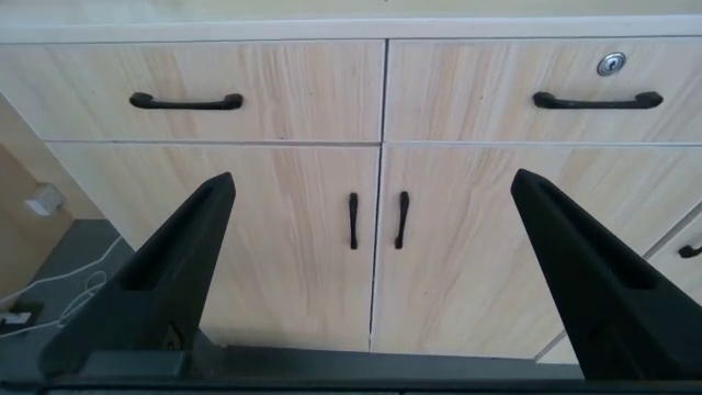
### Depth estimate for the cabinet doors @ (x=377, y=219), please.
57.4 cm

### Work out how far the surface at (x=120, y=45) is from the cabinet doors @ (x=377, y=219).
39.3 cm

### I'd like to know how much farther the surface at (x=43, y=250) is than the surface at (x=233, y=145) from where the camera is.
89.5 cm

### Need depth of the surface at (x=456, y=257) from the camera.
67.1 cm

### What's the camera depth reading for the surface at (x=156, y=60)?
36.4 cm

